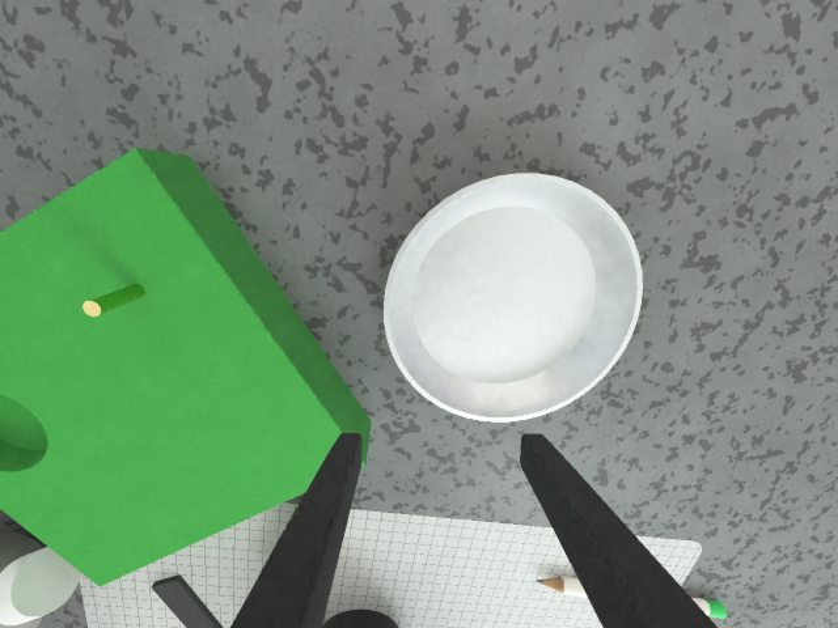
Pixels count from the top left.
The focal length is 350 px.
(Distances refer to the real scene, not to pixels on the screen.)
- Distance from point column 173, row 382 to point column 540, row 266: 16.8 centimeters
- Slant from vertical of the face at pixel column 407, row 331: 43 deg
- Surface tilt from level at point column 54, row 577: 90 deg
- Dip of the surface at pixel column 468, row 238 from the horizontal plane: 0 deg
